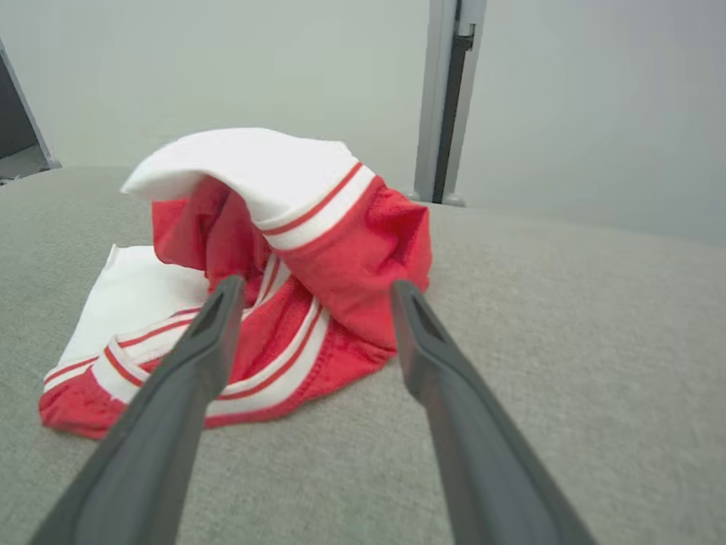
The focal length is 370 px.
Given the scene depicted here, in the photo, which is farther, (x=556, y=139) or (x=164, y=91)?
(x=164, y=91)

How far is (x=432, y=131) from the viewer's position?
621mm

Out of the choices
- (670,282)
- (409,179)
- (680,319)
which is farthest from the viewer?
(409,179)

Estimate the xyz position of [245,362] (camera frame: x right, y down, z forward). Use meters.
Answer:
(-0.054, 0.041, 0.166)

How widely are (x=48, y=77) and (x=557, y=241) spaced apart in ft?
3.517

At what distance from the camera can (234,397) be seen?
16.3 centimetres

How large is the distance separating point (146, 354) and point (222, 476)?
67 mm

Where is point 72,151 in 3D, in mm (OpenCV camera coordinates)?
(-740, -312, 860)

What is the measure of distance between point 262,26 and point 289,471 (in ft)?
2.201

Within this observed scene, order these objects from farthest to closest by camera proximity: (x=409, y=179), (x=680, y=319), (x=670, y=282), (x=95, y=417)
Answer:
1. (x=409, y=179)
2. (x=670, y=282)
3. (x=680, y=319)
4. (x=95, y=417)

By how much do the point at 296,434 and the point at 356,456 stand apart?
0.029 meters

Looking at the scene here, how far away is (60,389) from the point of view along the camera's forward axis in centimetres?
16.6

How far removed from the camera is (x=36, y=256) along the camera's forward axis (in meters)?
0.286

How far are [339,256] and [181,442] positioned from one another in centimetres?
12.1

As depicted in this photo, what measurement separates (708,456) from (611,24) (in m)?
0.538

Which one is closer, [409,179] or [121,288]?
[121,288]

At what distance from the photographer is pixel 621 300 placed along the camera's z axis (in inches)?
10.12

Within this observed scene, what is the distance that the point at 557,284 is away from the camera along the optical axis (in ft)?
0.879

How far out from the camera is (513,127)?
0.588 metres

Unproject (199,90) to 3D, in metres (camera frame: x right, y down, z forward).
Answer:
(-0.315, -0.352, 0.681)

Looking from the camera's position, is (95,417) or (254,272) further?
(254,272)

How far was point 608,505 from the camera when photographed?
0.152 metres

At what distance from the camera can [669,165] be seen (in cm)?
55.6
